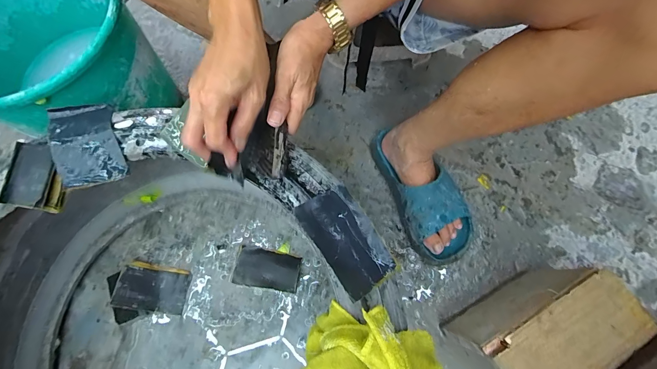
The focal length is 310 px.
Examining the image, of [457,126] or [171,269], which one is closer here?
[457,126]

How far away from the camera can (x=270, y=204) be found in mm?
567

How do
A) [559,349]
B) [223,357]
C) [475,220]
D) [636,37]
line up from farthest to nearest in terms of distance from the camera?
1. [475,220]
2. [223,357]
3. [559,349]
4. [636,37]

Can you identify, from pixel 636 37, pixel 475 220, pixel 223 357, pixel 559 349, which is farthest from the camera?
pixel 475 220

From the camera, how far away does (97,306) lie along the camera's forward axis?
1.771 feet

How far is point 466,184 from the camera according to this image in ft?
1.949

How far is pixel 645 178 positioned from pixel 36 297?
108.5 cm

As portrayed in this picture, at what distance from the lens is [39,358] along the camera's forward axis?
485mm

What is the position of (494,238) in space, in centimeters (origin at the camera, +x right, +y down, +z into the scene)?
(29.8, 9.7, 56.5)

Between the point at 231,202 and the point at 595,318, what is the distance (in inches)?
21.78

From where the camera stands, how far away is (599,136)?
617 mm

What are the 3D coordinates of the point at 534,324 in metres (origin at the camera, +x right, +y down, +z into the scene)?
(0.231, 0.156, 0.351)

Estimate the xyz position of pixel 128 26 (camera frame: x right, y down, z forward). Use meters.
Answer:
(-0.286, -0.227, 0.450)

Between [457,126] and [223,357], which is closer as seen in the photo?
[457,126]

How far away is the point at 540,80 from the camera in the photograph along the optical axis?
28.1cm

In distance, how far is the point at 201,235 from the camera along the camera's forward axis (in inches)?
22.73

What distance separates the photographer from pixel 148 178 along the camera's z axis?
564 mm

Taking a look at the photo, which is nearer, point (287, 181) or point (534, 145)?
point (287, 181)

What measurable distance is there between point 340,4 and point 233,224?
0.412 metres

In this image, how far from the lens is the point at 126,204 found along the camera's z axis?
0.570 meters

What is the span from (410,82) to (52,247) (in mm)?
729

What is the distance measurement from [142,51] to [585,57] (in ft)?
1.828

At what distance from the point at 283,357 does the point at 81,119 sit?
446mm
